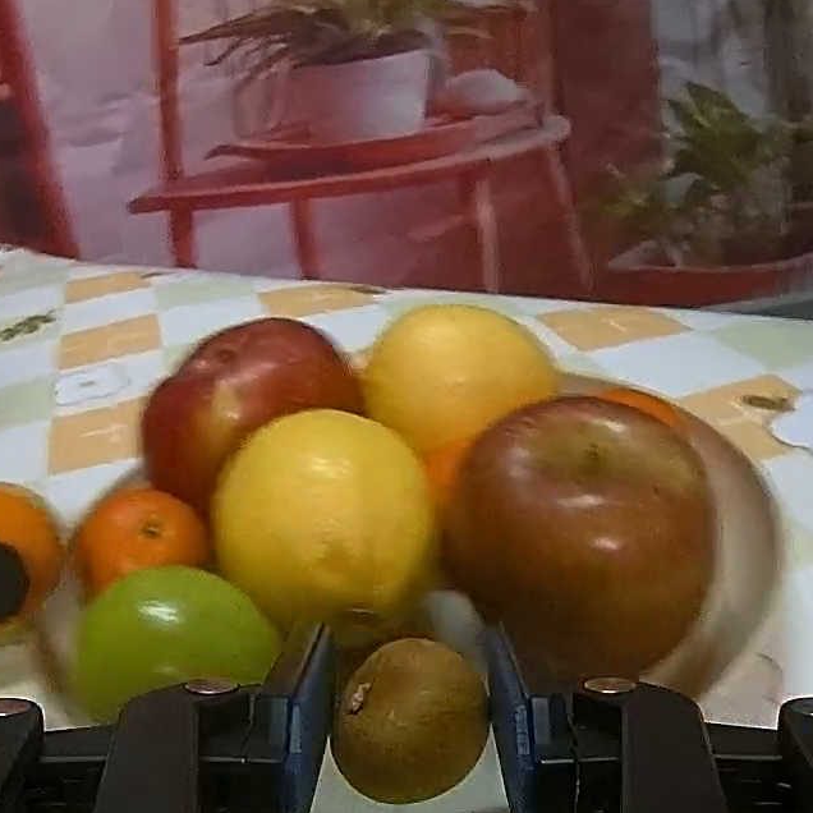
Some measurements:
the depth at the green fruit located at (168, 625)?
18.8 centimeters
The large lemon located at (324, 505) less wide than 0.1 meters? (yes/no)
yes
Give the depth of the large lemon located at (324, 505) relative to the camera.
21.0 centimeters
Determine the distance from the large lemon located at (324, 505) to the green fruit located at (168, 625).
4.4 centimeters
